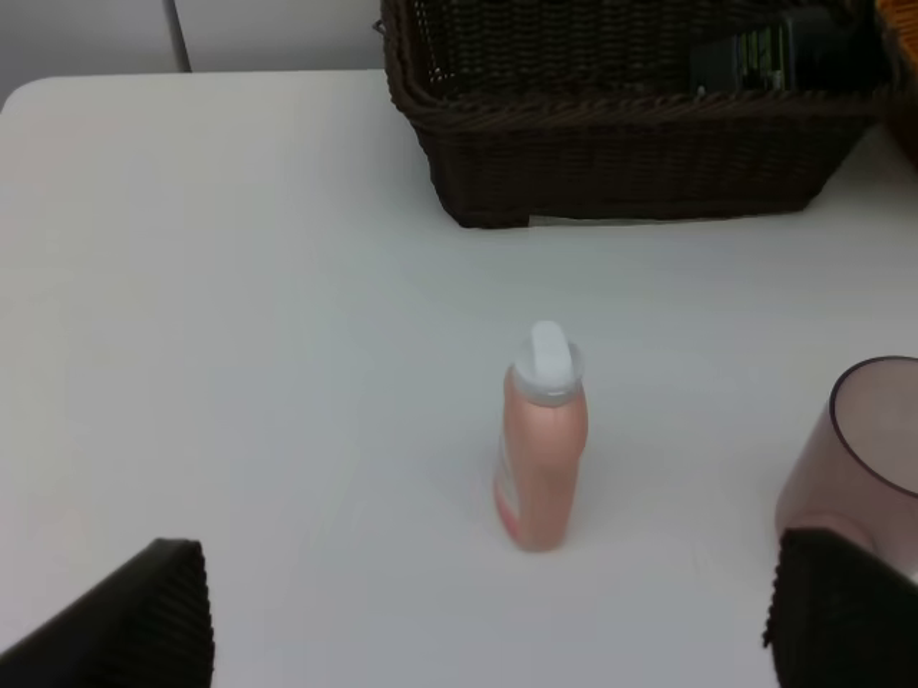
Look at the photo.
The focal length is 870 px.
Of the mauve cup and the pink bottle @ [542, 440], how many sit further left in the photo than the pink bottle @ [542, 440]: none or one?
Answer:
none
Suppose a hand presses on the camera-view left side of the mauve cup and shoves it sideways; will the mauve cup go away from the gripper or toward the gripper?
Answer:
away from the gripper
